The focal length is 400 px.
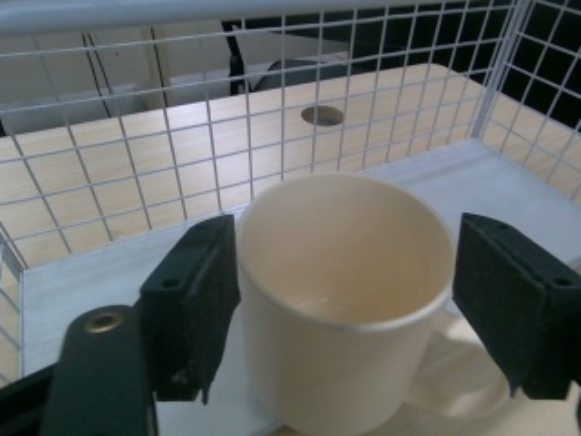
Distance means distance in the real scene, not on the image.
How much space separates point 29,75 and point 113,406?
69.76 inches

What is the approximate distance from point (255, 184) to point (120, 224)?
0.107m

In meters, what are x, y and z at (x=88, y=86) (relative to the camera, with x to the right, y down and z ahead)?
(-0.808, -0.527, 1.609)

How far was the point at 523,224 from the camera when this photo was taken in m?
0.289

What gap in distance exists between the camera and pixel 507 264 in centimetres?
7.7

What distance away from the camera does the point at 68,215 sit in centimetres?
30.7

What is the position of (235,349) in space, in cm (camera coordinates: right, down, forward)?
(-2.9, 7.0, 21.0)

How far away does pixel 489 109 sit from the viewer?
368mm

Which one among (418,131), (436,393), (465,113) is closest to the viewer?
(436,393)

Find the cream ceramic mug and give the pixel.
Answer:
(344, 300)

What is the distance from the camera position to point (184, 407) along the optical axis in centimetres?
19.0

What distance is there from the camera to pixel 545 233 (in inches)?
11.15

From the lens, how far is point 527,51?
0.662 metres

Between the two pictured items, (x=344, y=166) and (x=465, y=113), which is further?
(x=465, y=113)

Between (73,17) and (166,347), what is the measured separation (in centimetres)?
14.9

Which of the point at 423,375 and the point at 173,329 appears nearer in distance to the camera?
the point at 173,329

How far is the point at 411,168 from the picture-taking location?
1.117 ft

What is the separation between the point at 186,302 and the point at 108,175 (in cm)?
31.5
